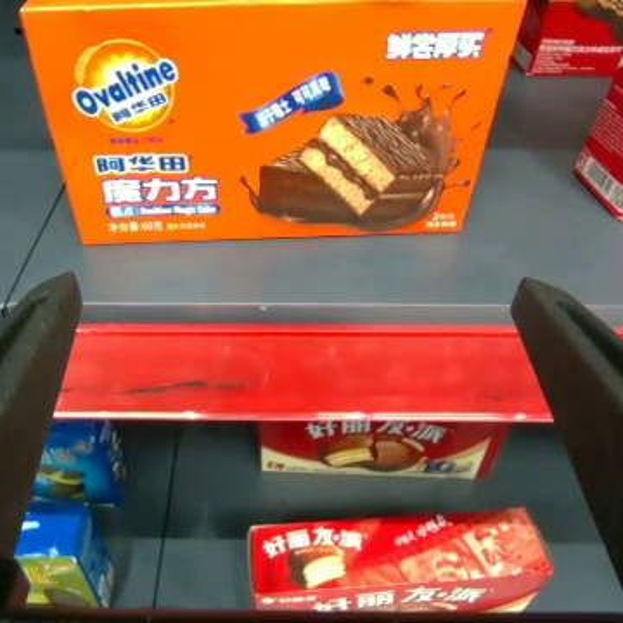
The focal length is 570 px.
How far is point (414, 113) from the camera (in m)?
0.224
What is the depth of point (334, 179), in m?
0.242
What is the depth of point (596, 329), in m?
0.102
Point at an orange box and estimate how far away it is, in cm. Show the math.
Location: (265, 118)
Opposite edges: (49, 122), (490, 122)
Apparent size = 490 − 49 = 441 px
Physical size ≈ 17.5 cm
Distance = focal length × physical size ÷ apparent size = 570 × 17.5 ÷ 441 = 22.6 cm
